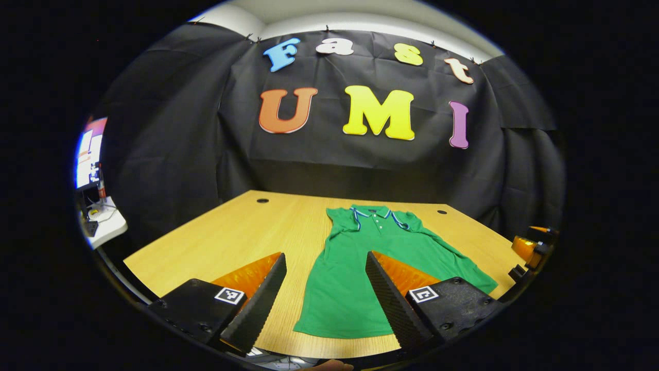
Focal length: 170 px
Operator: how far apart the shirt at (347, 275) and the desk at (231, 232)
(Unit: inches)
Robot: 12.8 inches
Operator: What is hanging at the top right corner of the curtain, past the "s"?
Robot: It is a letter "t".
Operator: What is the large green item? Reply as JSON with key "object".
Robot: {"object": "garment"}
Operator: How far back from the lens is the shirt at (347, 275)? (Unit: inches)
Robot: 10.8 inches
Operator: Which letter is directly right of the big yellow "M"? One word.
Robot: I
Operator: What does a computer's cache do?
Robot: It keeps frequently used data close at hand so it can be accessed faster.
